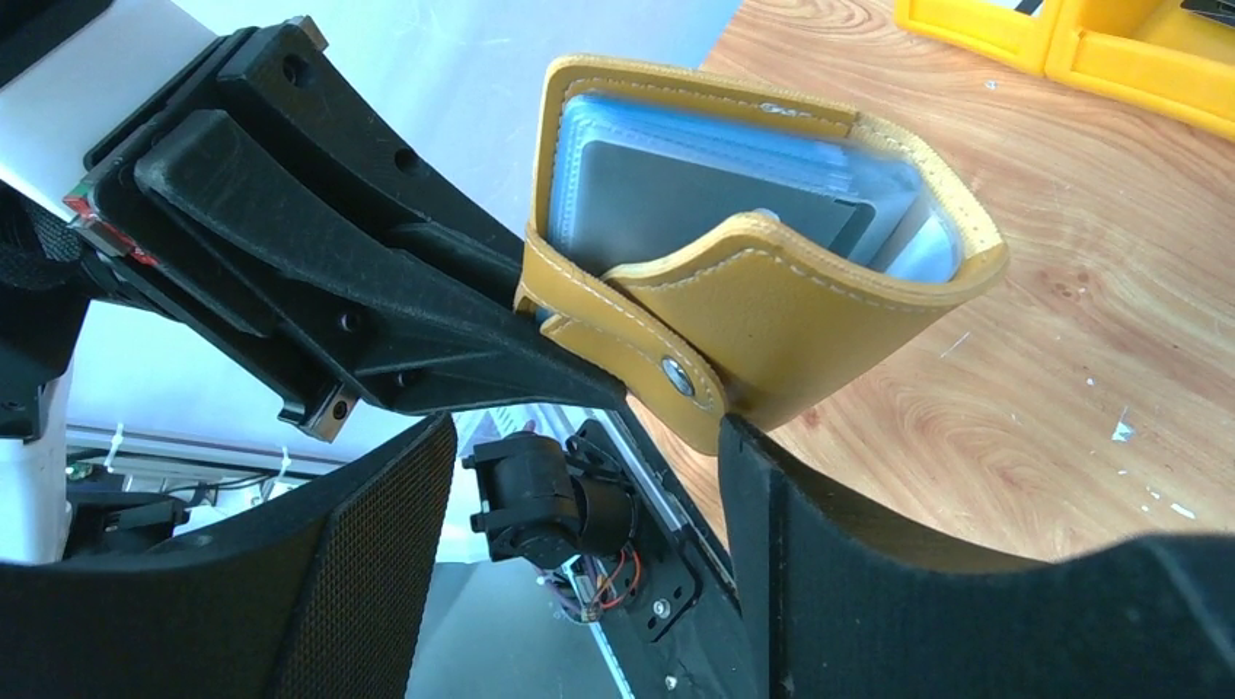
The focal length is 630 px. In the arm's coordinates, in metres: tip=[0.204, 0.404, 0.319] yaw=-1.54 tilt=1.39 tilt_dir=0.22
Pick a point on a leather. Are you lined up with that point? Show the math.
Leather: at (774, 319)
Spot straight below the gripper: (992, 550)
Offset right in the picture ≈ 0.057 m, ignoring height (the point only appears left of the landing spot because of the viewpoint)
Offset up in the picture ≈ 0.004 m
Picture right, in the arm's axes = (cos(yaw), sin(yaw)) = (cos(-1.54), sin(-1.54)) = (0.031, -1.000)
Picture up, in the arm's axes = (-sin(yaw), cos(yaw)) = (1.000, 0.031)
Move = offset right * picture right + offset up * picture up = 0.057 * (0.031, -1.000) + 0.004 * (1.000, 0.031) = (0.006, -0.057) m
Goal = tip + move = (0.204, 0.404) + (0.006, -0.057) = (0.210, 0.347) m
Length of the move = sqrt(0.006^2 + (-0.057)^2) = 0.057 m
Lined up (within 0.02 m)? 0.057 >= 0.02, so no
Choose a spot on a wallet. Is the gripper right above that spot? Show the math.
Wallet: at (760, 236)
Spot straight below the gripper: (992, 550)
Offset right in the picture ≈ 0.066 m, ignoring height (the point only appears left of the landing spot because of the viewpoint)
Offset up in the picture ≈ 0.009 m
Picture right, in the arm's axes = (cos(yaw), sin(yaw)) = (cos(-1.54), sin(-1.54)) = (0.031, -1.000)
Picture up, in the arm's axes = (-sin(yaw), cos(yaw)) = (1.000, 0.031)
Move = offset right * picture right + offset up * picture up = 0.066 * (0.031, -1.000) + 0.009 * (1.000, 0.031) = (0.011, -0.066) m
Goal = tip + move = (0.204, 0.404) + (0.011, -0.066) = (0.215, 0.338) m
Length of the move = sqrt(0.011^2 + (-0.066)^2) = 0.067 m
Lined up (within 0.02 m)? 0.067 >= 0.02, so no
